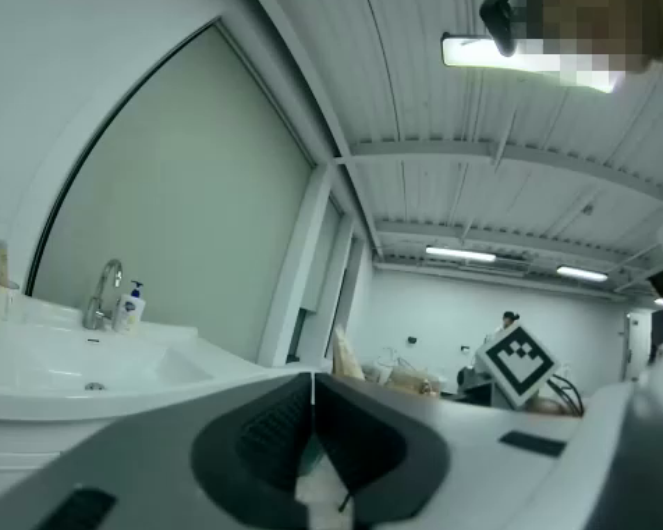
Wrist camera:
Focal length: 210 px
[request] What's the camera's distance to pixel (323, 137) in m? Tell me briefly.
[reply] It's roughly 1.90 m from the lens.
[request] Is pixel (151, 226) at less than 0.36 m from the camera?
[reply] no
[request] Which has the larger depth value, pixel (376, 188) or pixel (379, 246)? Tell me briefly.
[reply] Probably pixel (379, 246).
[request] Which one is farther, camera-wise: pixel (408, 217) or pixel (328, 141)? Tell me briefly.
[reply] Pixel (408, 217) is further away.
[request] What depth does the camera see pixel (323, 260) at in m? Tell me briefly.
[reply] It's about 2.69 m away.
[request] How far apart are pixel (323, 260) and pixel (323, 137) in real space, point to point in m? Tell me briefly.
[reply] roughly 1.45 m
